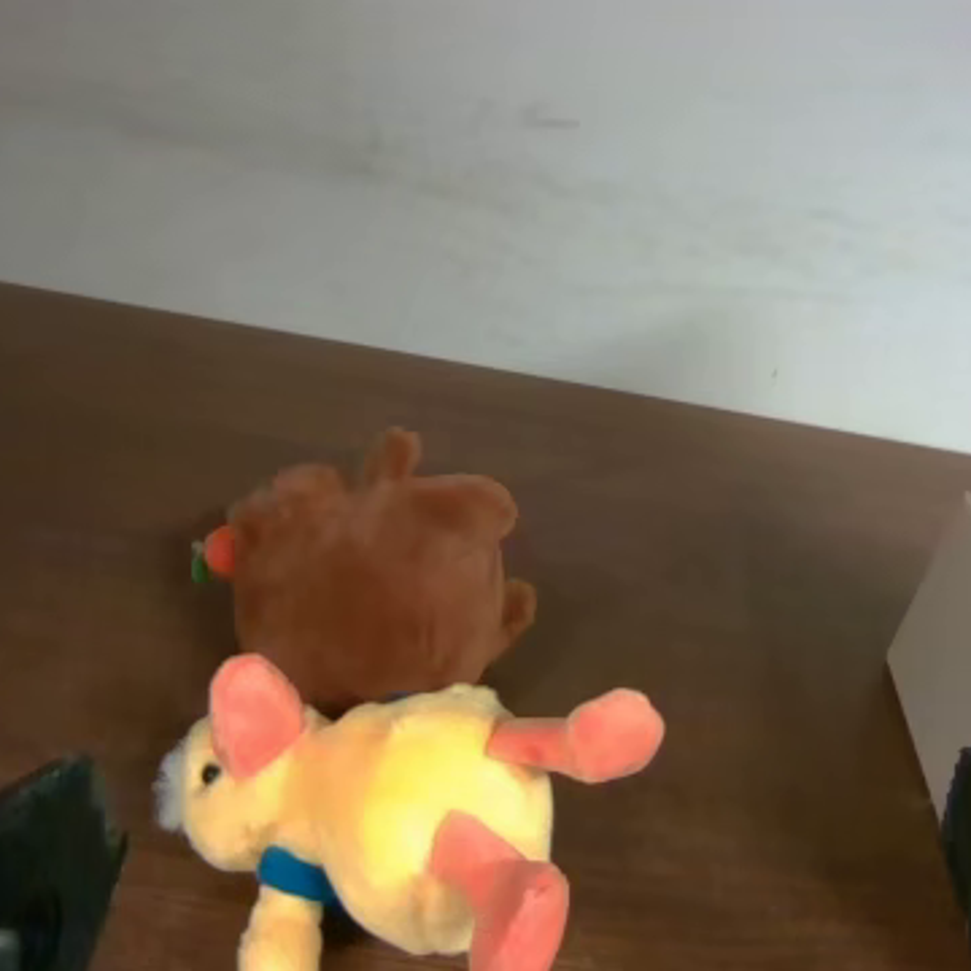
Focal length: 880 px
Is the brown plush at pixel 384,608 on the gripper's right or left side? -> left
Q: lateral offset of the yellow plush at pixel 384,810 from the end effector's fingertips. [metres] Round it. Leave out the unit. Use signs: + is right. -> -0.04
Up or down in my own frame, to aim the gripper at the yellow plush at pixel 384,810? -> down
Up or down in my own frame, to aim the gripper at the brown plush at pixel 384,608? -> down
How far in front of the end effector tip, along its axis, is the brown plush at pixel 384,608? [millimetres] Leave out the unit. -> 172
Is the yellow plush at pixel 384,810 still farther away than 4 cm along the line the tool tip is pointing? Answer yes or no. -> Yes.
